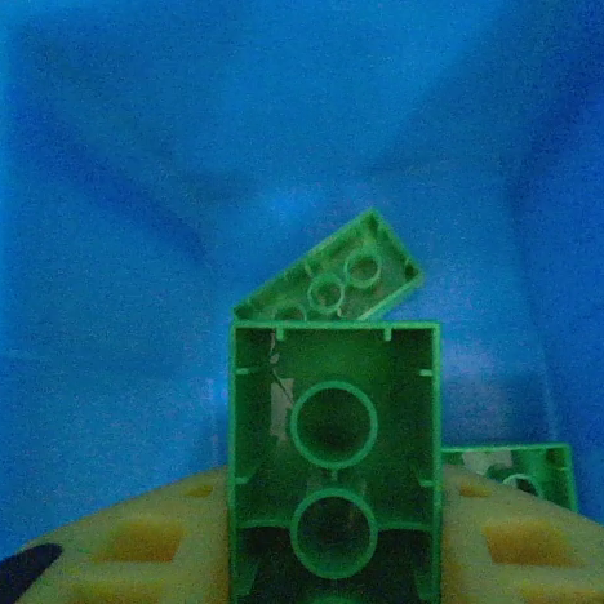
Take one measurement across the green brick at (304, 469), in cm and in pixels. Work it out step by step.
Physical size ≈ 3.0 cm
Opposite edges: (229, 469), (439, 469)
Size in pixels = 439 − 229 = 210 px
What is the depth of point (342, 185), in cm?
20.1
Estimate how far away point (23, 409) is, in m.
0.10
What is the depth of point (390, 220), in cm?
19.9
